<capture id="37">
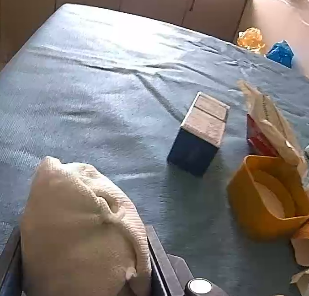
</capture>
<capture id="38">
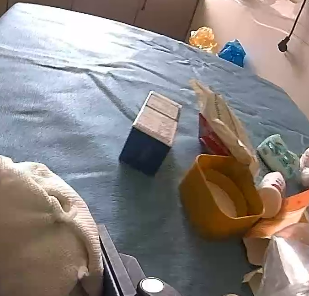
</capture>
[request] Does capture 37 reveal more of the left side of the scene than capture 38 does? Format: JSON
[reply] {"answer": "yes"}
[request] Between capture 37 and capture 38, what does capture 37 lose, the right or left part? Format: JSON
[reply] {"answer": "right"}
